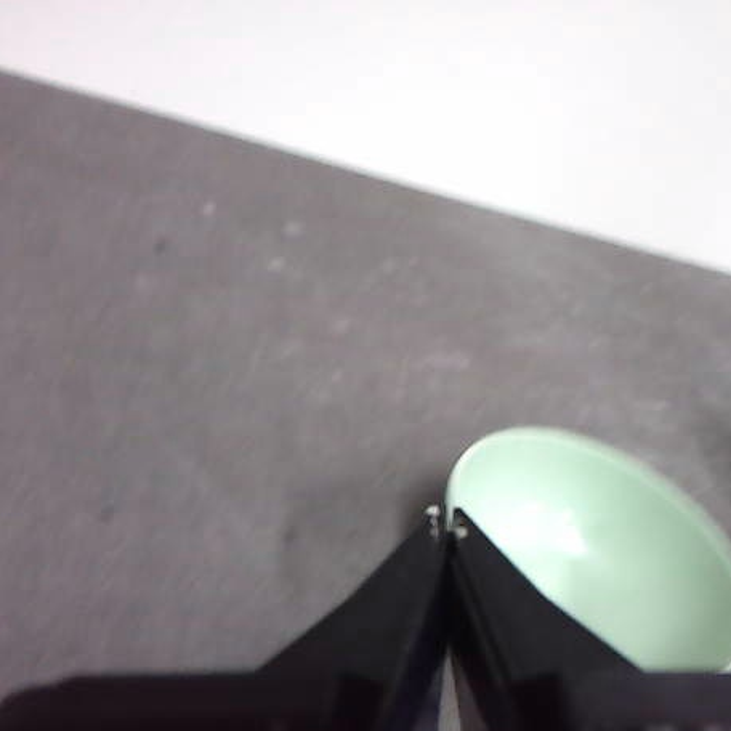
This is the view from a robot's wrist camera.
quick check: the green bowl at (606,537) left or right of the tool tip right
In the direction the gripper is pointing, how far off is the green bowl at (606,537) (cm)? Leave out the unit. 19.6
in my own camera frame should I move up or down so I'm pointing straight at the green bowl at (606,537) down
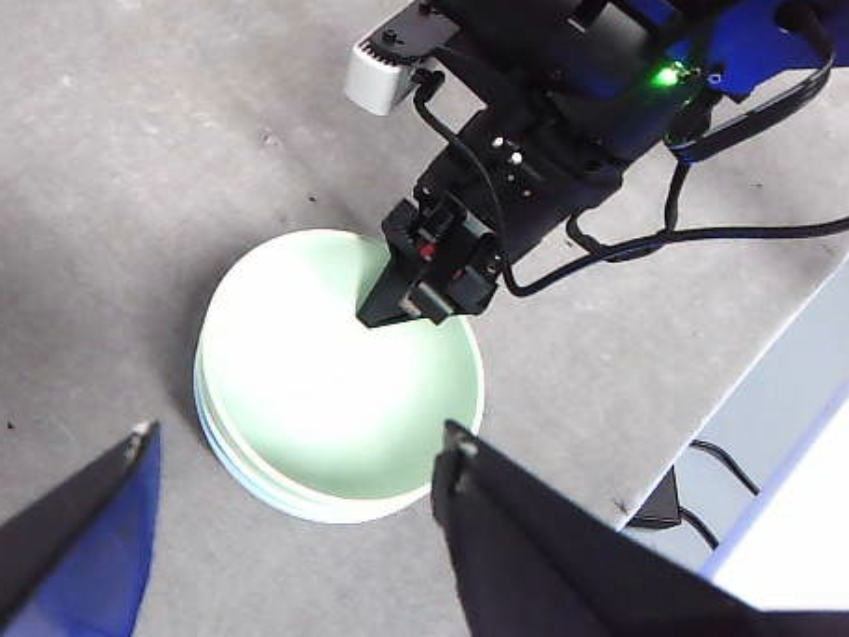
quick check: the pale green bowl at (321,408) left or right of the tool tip right
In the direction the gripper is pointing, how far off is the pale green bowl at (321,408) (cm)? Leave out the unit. 26.6
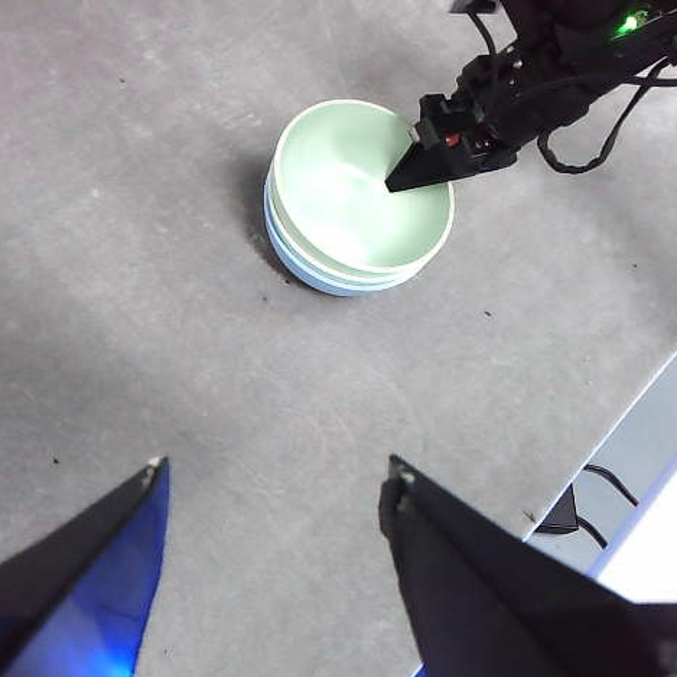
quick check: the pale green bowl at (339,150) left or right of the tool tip right
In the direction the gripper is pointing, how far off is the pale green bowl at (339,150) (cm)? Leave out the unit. 42.7
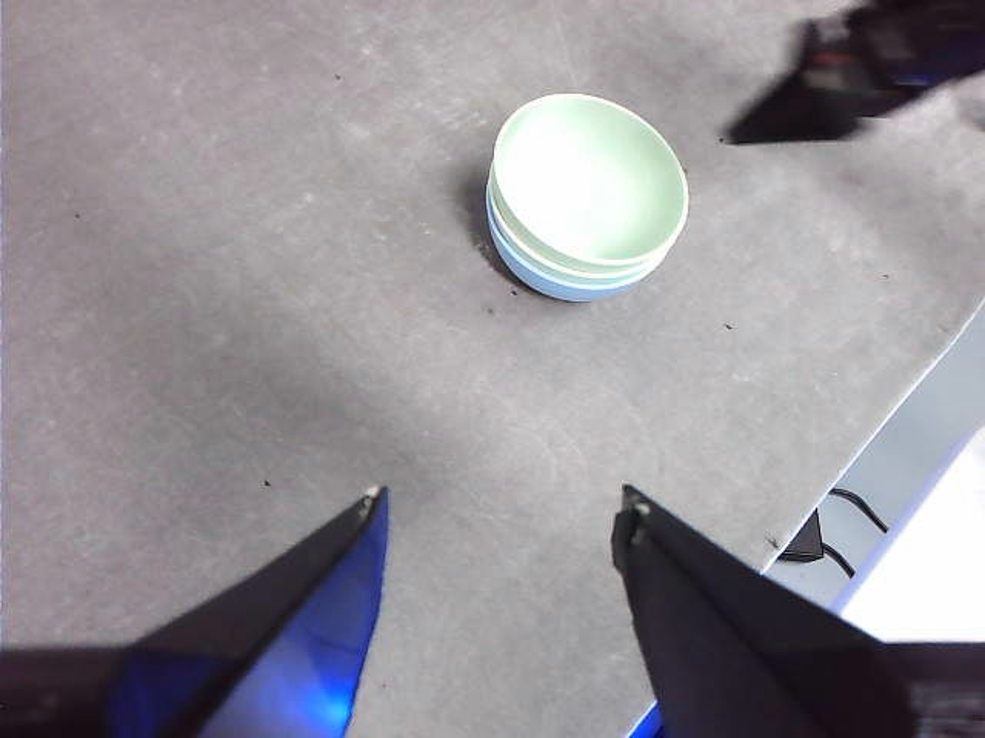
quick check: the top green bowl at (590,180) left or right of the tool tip right
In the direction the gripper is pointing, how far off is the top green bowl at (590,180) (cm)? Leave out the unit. 42.8
